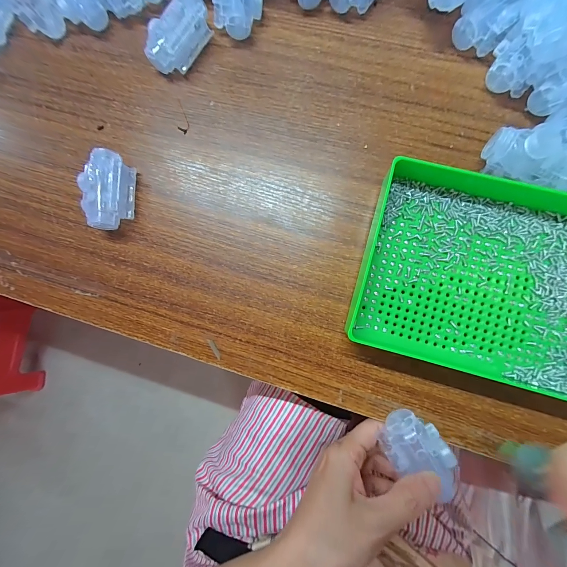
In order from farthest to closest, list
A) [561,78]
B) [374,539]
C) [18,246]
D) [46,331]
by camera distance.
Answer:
[46,331] → [18,246] → [561,78] → [374,539]

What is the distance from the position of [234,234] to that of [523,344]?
262 millimetres

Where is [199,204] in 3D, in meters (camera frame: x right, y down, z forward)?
(-0.082, -0.077, 0.262)

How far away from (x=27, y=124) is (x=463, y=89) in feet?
1.39

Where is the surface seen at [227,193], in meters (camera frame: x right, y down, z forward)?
(-0.054, -0.087, 0.261)

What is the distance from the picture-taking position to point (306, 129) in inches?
10.18

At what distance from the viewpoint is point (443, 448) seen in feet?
0.70

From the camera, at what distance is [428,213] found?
0.23 m

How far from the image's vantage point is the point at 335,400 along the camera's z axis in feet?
0.79

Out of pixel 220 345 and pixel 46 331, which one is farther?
pixel 46 331

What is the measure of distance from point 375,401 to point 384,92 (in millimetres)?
283

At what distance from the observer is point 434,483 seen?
0.654 feet

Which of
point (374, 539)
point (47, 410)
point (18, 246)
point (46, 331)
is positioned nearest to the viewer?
point (374, 539)

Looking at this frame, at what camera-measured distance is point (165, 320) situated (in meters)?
0.26

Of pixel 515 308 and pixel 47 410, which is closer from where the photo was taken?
pixel 515 308

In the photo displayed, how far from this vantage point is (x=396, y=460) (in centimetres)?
20.6

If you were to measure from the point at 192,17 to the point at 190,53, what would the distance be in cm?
2.6

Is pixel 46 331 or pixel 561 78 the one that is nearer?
pixel 561 78

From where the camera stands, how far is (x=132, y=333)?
0.26 metres

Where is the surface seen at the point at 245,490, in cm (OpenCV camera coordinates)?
(-4.3, 23.4, 30.6)

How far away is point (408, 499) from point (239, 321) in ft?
0.60

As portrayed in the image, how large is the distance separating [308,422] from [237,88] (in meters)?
0.36

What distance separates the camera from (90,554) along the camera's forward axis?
3.612 ft
